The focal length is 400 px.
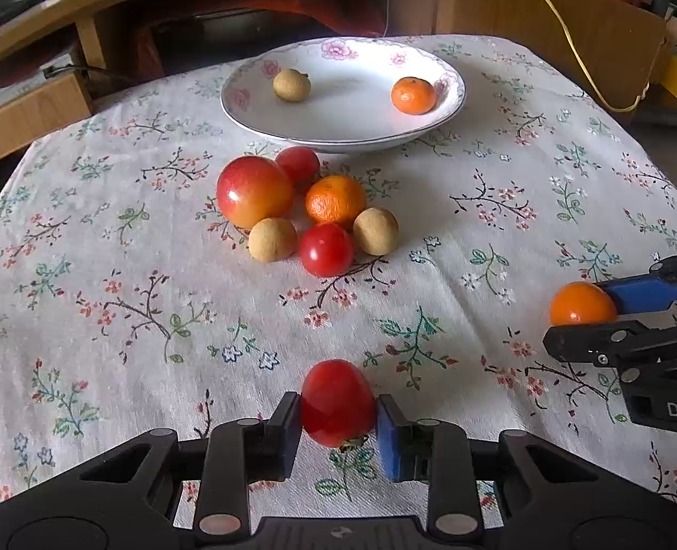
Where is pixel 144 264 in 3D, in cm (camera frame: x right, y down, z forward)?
(-11.2, -0.8, 21.3)

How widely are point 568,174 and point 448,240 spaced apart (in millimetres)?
127

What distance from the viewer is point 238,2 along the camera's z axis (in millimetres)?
392

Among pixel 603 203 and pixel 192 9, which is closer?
pixel 603 203

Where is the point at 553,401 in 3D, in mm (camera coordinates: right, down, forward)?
(101, 57, 161)

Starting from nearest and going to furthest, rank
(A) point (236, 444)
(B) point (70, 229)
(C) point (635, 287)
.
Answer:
(A) point (236, 444) < (C) point (635, 287) < (B) point (70, 229)

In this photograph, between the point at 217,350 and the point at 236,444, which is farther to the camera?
the point at 217,350

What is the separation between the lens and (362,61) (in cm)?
33.1

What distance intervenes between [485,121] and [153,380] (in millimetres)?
297

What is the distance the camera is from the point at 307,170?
9.18 inches

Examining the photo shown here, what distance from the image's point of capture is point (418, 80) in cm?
27.1

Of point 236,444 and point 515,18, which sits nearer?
point 236,444

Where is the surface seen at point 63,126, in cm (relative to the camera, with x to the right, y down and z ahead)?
(-28.9, -16.6, 33.1)

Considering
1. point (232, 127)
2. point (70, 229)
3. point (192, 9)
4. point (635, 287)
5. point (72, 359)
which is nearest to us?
point (635, 287)

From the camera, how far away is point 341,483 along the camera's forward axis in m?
0.144

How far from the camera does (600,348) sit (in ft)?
0.463

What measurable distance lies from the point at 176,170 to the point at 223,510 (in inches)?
10.03

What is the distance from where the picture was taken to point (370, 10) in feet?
1.683

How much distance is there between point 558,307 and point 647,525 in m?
0.141

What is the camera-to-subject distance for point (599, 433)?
14.9 cm

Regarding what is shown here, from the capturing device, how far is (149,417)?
15.9cm

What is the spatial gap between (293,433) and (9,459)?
0.158 metres

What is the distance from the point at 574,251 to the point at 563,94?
213 mm
